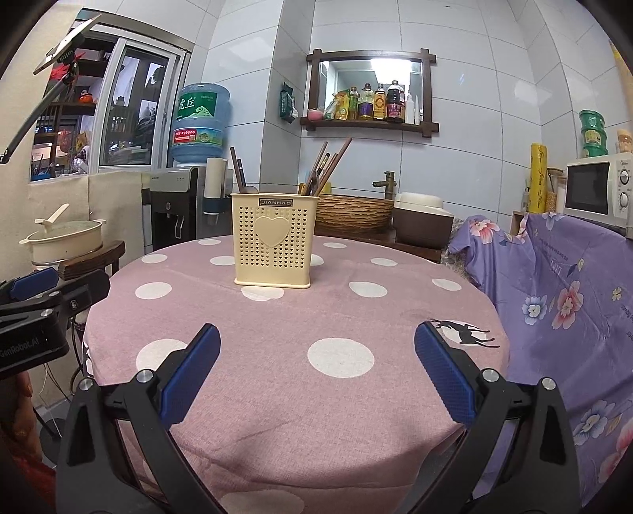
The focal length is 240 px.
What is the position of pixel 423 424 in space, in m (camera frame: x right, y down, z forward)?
(0.087, 0.138, 0.149)

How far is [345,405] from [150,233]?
122.5 cm

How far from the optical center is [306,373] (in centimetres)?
21.4

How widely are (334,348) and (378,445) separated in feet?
0.429

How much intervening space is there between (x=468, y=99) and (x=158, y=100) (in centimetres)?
168.8

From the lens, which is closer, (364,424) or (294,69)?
(364,424)

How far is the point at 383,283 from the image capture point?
18.17 inches

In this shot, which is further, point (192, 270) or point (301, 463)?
point (192, 270)

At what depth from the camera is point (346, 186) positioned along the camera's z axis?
132.6 cm

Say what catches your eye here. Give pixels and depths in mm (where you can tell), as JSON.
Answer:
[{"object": "cream perforated utensil holder", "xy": [274, 242], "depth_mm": 390}, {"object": "purple floral cloth", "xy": [561, 296]}, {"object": "microwave", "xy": [597, 190]}, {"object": "woven basin", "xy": [353, 214], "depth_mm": 924}, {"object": "round pink polka-dot table", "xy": [277, 376], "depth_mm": 207}]

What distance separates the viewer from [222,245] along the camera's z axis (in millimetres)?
655

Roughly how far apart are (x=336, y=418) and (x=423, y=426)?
0.237 feet

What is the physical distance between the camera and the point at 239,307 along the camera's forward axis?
12.89 inches

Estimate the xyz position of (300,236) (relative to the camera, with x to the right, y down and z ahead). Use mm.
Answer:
(-27, -30, 390)

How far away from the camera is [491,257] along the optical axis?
0.683 meters

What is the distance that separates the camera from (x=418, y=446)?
0.129 meters

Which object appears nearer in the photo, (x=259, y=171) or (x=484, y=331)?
(x=484, y=331)

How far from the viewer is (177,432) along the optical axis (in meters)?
0.122
